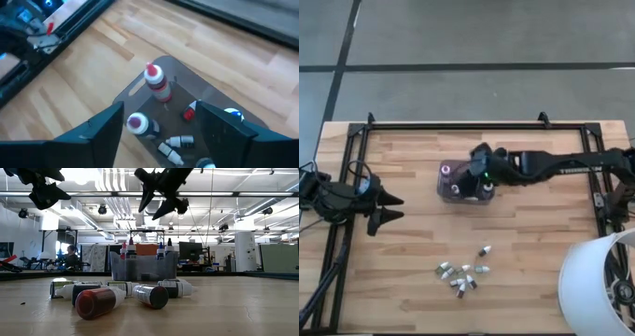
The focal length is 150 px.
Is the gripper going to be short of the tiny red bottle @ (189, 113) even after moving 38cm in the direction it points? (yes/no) no
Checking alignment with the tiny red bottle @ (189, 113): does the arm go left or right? right
